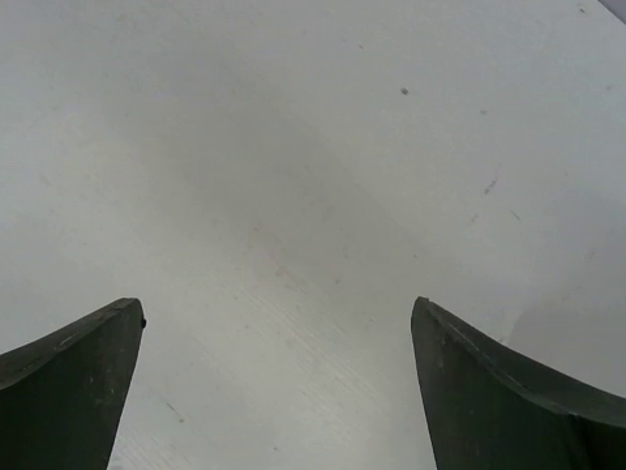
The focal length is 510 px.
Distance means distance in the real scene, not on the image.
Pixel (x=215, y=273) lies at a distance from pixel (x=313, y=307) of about 81 millimeters.
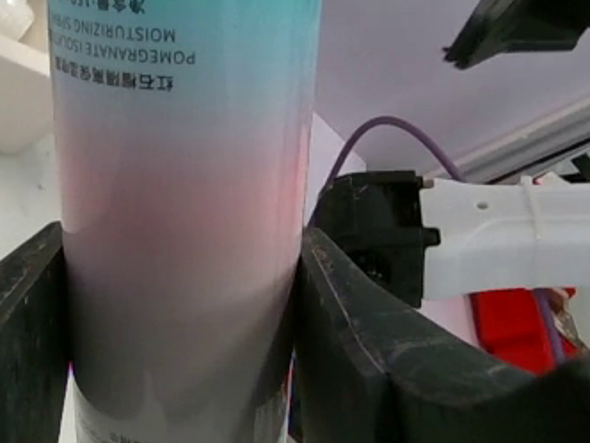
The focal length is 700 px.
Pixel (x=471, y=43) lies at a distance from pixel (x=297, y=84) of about 54 millimeters.
